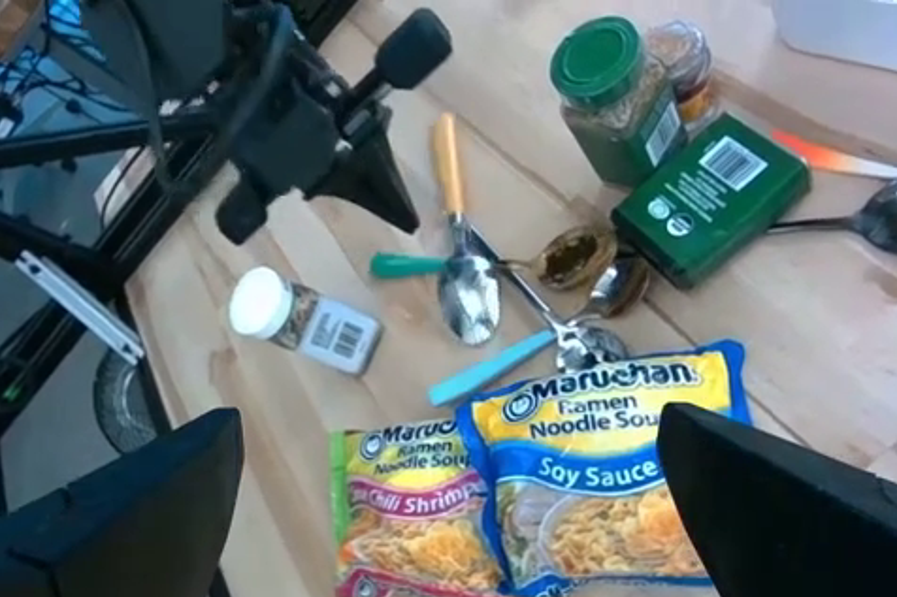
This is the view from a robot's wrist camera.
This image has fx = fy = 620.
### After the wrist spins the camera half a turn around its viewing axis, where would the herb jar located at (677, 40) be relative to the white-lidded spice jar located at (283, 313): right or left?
left

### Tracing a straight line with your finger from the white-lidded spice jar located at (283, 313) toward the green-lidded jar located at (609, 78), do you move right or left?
right

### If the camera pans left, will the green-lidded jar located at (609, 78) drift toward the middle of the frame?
no

